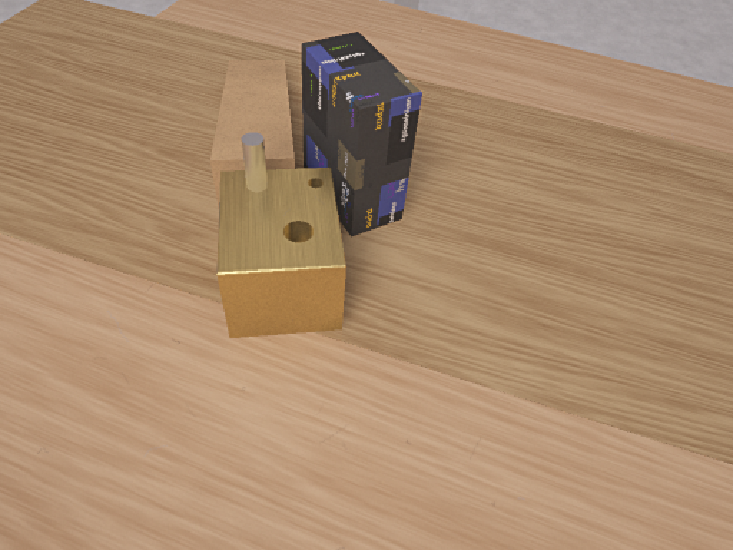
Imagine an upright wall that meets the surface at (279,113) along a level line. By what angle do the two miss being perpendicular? about 15°
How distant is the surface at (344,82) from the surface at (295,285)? about 10.6 centimetres
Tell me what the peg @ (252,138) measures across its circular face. about 1.0 centimetres
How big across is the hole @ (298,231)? about 1.4 centimetres
